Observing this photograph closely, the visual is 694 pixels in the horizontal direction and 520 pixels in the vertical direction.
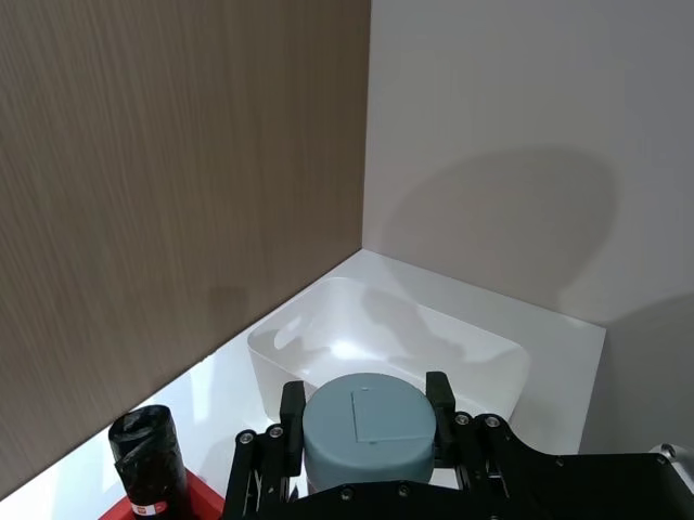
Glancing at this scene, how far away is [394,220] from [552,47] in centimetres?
40.2

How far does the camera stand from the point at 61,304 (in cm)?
44.4

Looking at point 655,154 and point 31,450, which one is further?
point 655,154

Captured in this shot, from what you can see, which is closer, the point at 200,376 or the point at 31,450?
the point at 31,450

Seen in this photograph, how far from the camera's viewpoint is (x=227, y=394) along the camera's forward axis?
1.909ft

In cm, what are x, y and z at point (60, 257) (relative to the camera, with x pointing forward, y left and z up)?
(42.9, 29.2, -0.3)

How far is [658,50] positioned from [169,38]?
1.931 ft

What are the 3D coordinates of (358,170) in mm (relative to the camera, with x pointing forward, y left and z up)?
(843, -20, 165)

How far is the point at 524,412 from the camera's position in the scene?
1.850ft

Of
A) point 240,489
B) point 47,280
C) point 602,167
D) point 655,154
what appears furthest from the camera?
point 602,167

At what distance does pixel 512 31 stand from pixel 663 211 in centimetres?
33.5

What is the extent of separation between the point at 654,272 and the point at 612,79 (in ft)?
0.95

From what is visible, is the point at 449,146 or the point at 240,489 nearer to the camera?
the point at 240,489

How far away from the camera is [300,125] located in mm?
668

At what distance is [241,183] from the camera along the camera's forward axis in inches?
23.68

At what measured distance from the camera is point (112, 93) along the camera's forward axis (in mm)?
424

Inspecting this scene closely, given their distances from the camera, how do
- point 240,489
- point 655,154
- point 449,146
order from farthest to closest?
point 449,146
point 655,154
point 240,489

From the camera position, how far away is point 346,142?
0.78m

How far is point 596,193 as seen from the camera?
0.64m

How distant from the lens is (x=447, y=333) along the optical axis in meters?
0.56

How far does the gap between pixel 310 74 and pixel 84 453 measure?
23.25 inches

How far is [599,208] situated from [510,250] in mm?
157

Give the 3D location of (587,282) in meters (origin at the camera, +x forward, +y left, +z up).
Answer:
(0.696, -0.392, -0.046)
